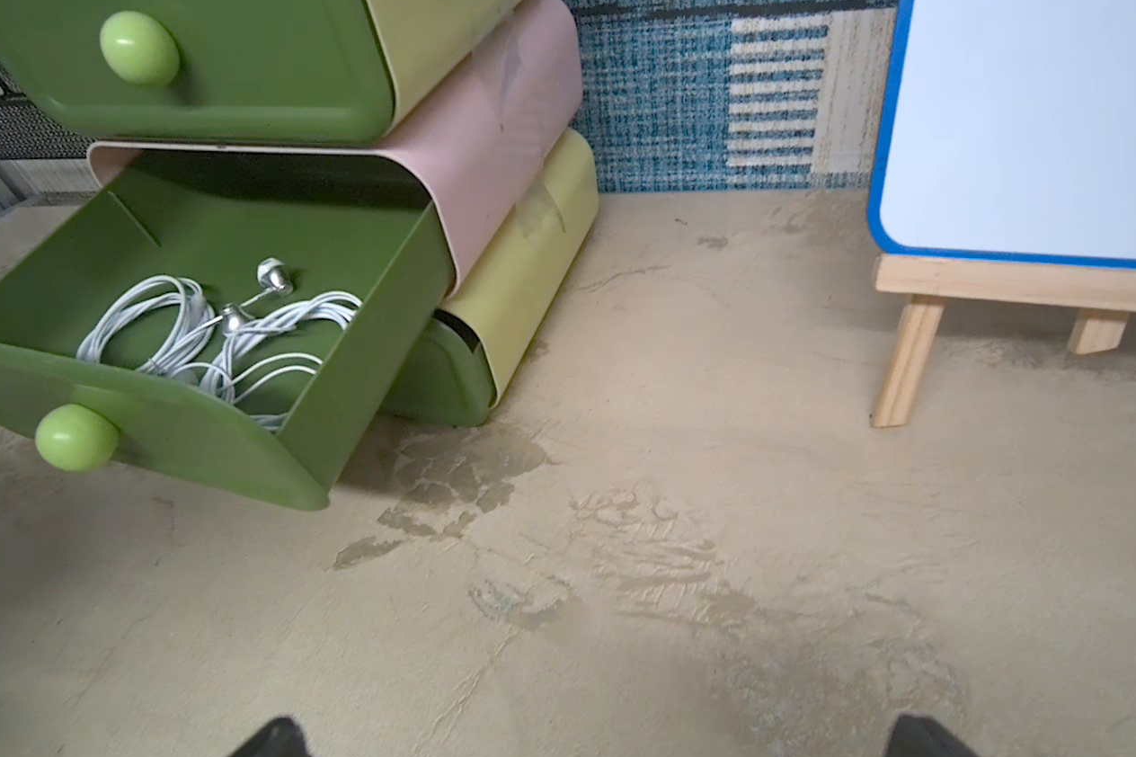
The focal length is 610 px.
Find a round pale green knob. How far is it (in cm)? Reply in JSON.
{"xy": [138, 47], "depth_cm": 23.0}
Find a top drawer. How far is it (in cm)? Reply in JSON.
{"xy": [205, 9], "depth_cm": 22.6}
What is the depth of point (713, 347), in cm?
37.3
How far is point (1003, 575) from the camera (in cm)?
25.8
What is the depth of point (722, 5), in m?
0.447
